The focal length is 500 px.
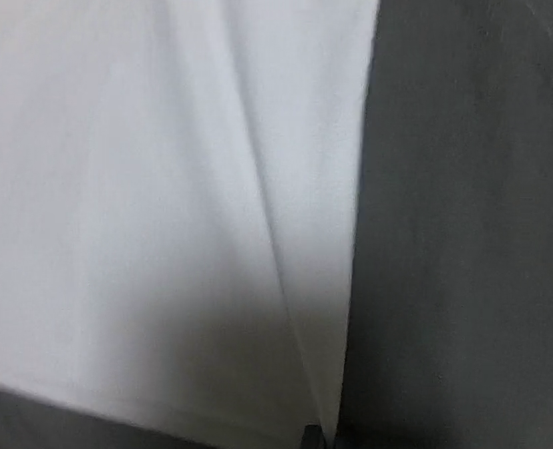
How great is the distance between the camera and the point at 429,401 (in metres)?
0.168

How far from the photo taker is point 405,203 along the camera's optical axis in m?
0.196

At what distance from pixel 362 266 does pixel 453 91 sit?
3.32 inches

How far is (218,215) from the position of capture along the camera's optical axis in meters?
0.216

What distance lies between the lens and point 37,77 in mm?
263

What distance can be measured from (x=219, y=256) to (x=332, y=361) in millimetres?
68

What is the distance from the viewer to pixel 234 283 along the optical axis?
0.692 ft

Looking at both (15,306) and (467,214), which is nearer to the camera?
(467,214)

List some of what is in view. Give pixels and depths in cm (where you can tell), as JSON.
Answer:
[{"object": "taut ridge", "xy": [315, 327]}, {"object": "shirt", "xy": [89, 126], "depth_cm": 24.6}]

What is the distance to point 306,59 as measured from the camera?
0.703 ft

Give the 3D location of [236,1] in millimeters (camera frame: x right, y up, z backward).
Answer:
(-22, 112, -231)

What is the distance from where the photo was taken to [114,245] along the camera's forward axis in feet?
0.757

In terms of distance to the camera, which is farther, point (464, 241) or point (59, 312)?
point (59, 312)

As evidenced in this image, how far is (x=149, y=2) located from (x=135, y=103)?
6.4cm

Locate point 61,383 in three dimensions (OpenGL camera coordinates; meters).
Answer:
(-0.113, -0.076, -0.231)

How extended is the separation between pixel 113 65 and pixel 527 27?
0.668 ft

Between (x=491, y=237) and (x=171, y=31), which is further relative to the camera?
(x=171, y=31)

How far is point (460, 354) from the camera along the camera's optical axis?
0.568ft
